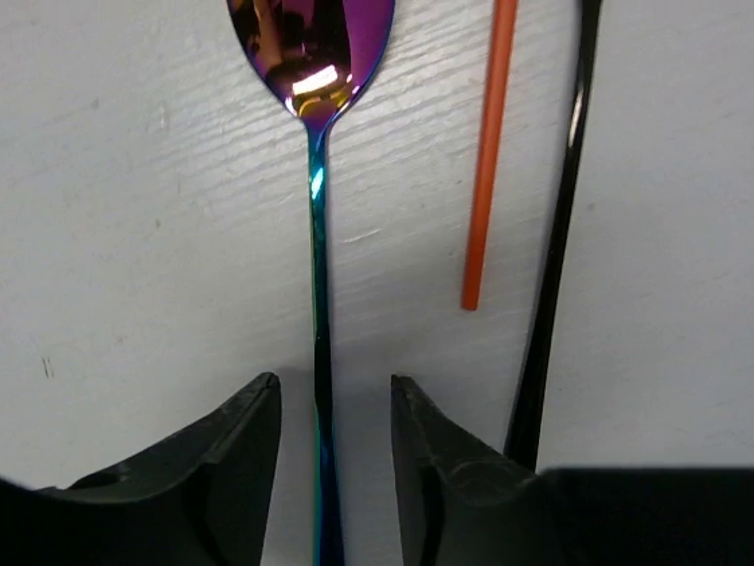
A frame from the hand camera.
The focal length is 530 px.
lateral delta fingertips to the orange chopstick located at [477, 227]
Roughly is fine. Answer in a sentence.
Seen from the wrist camera, the orange chopstick located at [477, 227] is offset from the fingertips by 4 centimeters to the right.
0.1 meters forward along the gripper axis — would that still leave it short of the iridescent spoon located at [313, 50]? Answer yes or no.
No.
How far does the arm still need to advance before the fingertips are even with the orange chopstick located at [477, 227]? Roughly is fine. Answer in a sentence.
The axial distance from the jaws to the orange chopstick located at [477, 227] is 3 centimeters.
